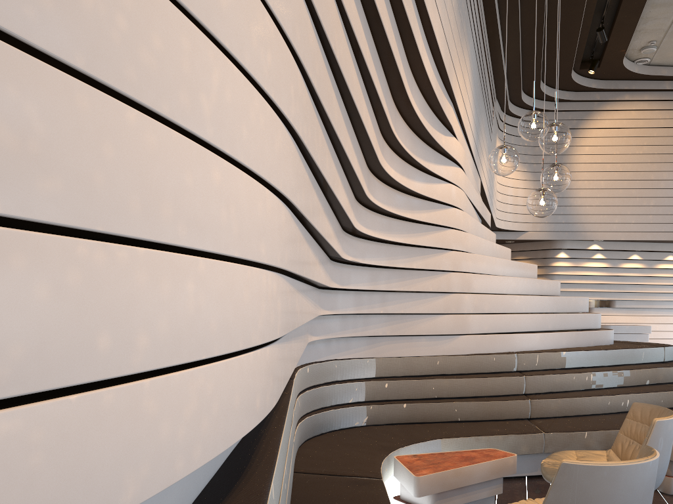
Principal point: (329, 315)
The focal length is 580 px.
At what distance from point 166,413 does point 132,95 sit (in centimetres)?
44

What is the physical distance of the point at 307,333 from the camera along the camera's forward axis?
3.66 metres

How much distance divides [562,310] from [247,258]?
564 cm

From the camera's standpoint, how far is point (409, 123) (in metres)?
3.80

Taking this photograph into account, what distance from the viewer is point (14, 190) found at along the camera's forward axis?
0.58 metres

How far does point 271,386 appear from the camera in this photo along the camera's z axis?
1455mm

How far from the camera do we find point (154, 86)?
0.80 meters

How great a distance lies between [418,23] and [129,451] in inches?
116

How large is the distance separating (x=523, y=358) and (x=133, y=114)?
4.97 m

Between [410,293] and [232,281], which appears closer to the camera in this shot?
[232,281]

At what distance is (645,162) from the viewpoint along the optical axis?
12.1 meters

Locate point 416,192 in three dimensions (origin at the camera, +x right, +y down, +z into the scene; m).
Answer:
(0.64, -0.90, 4.29)

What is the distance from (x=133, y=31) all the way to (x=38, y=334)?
41 cm

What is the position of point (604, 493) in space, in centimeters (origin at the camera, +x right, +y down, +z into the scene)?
(105, 69, 222)

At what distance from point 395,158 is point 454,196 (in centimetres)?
117

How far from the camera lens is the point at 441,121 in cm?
433

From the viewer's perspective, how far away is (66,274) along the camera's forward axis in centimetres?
65

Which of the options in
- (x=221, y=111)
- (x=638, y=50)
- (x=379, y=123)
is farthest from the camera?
(x=638, y=50)

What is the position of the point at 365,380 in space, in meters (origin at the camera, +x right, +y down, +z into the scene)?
(0.28, 0.53, 4.58)

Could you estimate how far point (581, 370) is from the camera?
17.9 ft

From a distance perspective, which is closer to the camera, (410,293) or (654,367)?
(410,293)

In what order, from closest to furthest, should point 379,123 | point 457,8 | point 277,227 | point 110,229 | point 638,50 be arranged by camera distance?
point 110,229, point 277,227, point 379,123, point 457,8, point 638,50

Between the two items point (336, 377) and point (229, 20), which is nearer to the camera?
point (229, 20)
